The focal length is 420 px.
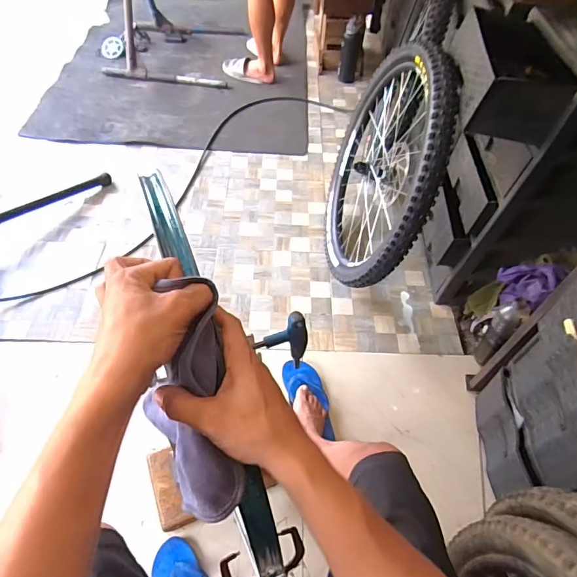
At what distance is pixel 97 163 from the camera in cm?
173.9

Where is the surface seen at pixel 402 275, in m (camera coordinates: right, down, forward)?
(0.381, -0.045, 1.401)

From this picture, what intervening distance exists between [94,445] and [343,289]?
3.866 feet

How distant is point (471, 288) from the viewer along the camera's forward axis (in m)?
1.312

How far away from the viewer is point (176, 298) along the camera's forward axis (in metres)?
0.336

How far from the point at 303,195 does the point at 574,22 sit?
0.972 meters

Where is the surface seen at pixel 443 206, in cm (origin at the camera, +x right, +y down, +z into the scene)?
(46.9, -24.9, 127.4)

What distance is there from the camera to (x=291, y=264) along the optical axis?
57.94 inches

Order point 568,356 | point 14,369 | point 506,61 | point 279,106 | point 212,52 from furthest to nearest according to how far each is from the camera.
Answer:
point 212,52 > point 279,106 > point 14,369 > point 506,61 > point 568,356

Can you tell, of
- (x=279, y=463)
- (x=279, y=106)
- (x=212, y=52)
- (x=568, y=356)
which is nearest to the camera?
(x=279, y=463)

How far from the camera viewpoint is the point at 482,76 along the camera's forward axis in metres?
0.852

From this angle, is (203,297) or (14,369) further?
(14,369)

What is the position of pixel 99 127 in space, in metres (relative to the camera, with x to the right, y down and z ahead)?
(-0.848, -0.722, 1.880)

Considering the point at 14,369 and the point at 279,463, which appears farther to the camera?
the point at 14,369

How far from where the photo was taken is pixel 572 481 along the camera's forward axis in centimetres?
79.2

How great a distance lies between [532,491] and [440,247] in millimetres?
780

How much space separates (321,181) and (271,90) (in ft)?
2.417

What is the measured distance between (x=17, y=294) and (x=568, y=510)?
1.512 metres

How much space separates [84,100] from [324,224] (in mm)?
1333

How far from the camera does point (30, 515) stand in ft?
0.860

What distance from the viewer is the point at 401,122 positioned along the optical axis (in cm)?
120.7

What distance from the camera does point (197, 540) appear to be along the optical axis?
969 millimetres

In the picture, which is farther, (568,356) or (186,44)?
(186,44)
